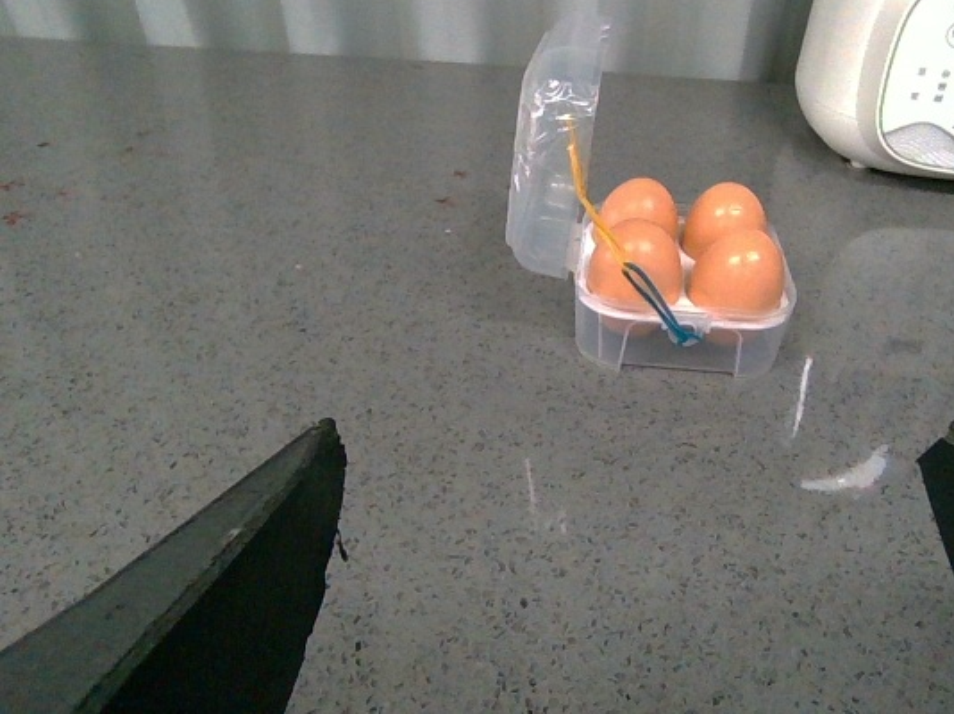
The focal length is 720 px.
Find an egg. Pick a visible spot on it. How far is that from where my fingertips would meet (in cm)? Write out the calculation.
Where the fingertips would meet: pixel (632, 446), depth ≈ 10.2 cm
Egg: pixel (728, 206), depth ≈ 34.5 cm
Ahead = object depth - fingertip depth = 34.5 - 10.2 = 24.3 cm
Right of the fingertips ≈ 6.7 cm
Down from the fingertips ≈ -6.5 cm
Total distance = √(ahead² + right² + down²) = √(24.3² + 6.7² + (-6.5)²) = 26.0 cm
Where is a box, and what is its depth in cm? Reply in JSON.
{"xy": [549, 236], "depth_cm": 30.3}
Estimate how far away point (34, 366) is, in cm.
31.0
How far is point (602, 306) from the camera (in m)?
0.31
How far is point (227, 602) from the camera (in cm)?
7.1
